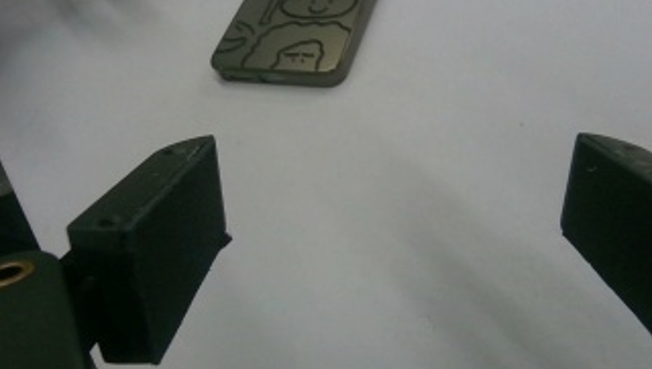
Between pixel (577, 235) and pixel (225, 109), the greater distance from the camera belongs to pixel (225, 109).
The distance from the camera to pixel (306, 276) is 174 mm.
The range from the camera to the phone case seen at (308, 7) is 240 mm.
